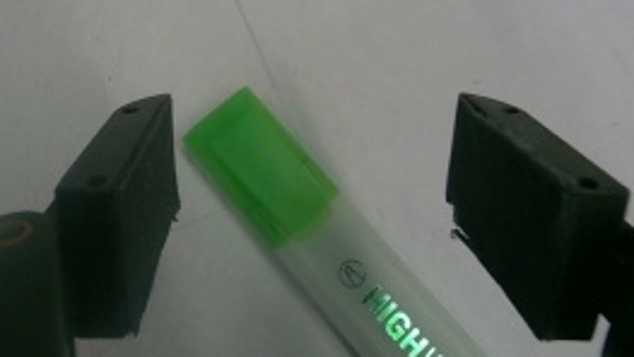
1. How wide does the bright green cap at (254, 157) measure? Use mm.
About 23 mm.
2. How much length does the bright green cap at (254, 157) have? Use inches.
About 1.6 in.
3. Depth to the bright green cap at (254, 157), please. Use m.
About 0.140 m.
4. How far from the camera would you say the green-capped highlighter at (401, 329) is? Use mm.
About 132 mm.
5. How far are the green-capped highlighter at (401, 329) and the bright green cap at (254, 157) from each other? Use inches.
About 2.3 in.
